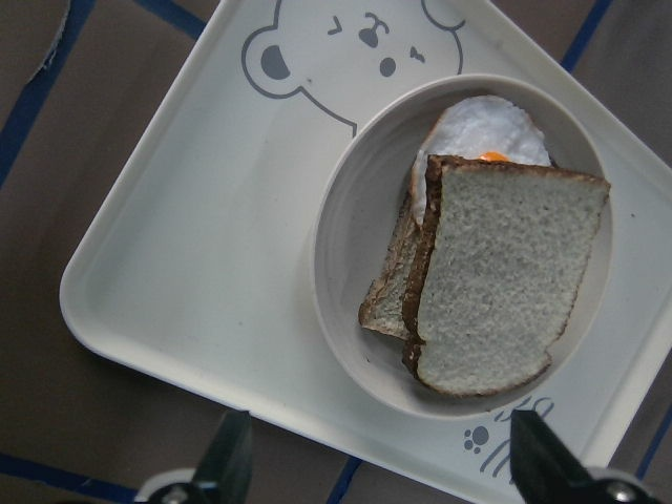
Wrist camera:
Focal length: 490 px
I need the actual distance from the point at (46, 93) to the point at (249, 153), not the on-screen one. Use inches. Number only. 4.0
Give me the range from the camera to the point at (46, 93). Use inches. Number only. 9.4
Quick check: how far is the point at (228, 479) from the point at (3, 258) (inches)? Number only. 7.8
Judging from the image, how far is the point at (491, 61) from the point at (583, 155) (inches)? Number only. 3.1
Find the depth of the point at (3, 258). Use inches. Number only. 9.5
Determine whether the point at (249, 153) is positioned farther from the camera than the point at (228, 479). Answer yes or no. Yes
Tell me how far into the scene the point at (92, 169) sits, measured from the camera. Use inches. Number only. 9.8
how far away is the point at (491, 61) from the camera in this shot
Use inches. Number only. 11.6
